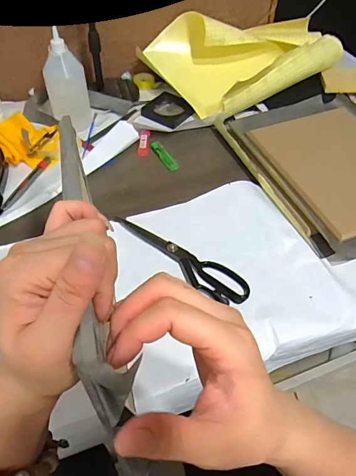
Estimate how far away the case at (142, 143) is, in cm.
76.3
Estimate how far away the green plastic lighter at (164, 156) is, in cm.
74.1
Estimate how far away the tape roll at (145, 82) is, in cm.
90.5
